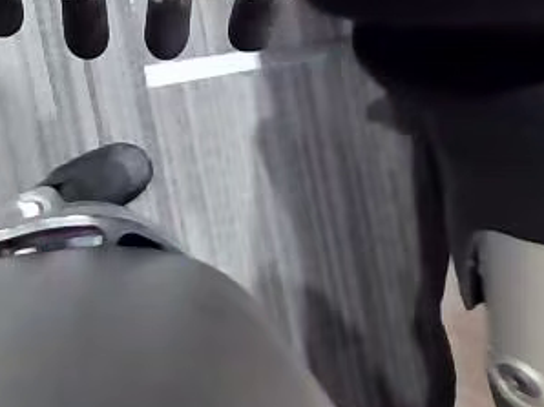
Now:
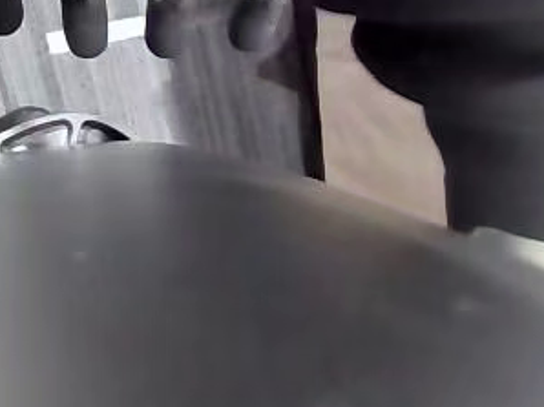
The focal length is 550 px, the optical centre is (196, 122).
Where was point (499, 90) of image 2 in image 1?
on the gripper
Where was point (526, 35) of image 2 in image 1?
on the gripper
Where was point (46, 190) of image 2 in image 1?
moved
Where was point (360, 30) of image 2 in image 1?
on the gripper
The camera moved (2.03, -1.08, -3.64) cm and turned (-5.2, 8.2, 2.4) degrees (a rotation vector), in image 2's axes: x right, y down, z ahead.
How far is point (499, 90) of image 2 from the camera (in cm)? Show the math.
Same point in image 1: it moves with the camera, so can't triangulate
Estimated depth ≈ 6.1 cm
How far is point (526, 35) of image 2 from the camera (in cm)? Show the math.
Same point in image 1: it moves with the camera, so can't triangulate
Estimated depth ≈ 5.6 cm
